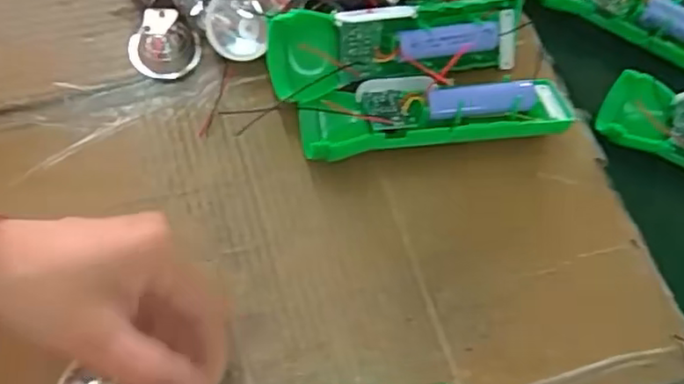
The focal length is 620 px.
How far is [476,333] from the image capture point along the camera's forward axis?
33.7 centimetres

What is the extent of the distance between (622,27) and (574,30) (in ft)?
0.115

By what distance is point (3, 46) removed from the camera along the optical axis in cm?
38.0

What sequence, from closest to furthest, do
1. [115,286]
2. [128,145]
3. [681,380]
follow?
1. [115,286]
2. [681,380]
3. [128,145]

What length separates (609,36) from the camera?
0.436 metres

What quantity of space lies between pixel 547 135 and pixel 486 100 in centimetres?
4.8

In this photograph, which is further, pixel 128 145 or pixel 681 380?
pixel 128 145

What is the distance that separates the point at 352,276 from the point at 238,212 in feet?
0.253

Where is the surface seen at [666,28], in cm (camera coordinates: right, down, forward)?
(21.0, -10.5, 41.8)

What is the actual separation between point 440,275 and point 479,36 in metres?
0.146

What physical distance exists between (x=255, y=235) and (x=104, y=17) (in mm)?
177

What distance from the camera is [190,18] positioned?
1.307 feet

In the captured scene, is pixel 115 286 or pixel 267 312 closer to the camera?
pixel 115 286

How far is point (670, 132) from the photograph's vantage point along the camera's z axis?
1.240ft

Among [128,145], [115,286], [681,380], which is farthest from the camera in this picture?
[128,145]

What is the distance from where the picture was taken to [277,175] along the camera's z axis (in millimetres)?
376

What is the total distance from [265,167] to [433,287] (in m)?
0.124

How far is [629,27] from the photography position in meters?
0.423

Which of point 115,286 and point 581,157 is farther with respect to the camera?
point 581,157

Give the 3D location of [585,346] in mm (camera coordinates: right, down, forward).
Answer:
(131, 84, 333)

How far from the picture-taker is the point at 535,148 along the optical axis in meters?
0.387

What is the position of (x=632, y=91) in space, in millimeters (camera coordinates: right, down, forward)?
(182, -62, 400)

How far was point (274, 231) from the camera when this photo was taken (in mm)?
357
